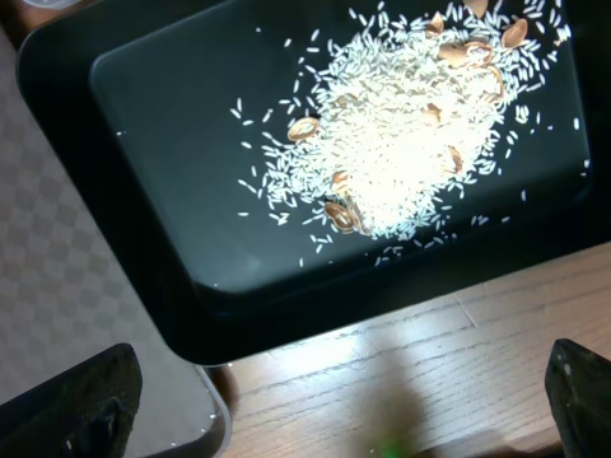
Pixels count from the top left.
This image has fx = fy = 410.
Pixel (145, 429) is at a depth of 30.9 centimetres.
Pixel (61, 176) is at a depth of 24.9 centimetres.
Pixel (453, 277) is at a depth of 22.5 centimetres.
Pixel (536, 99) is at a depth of 21.6 centimetres.
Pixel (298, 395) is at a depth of 29.4 centimetres.
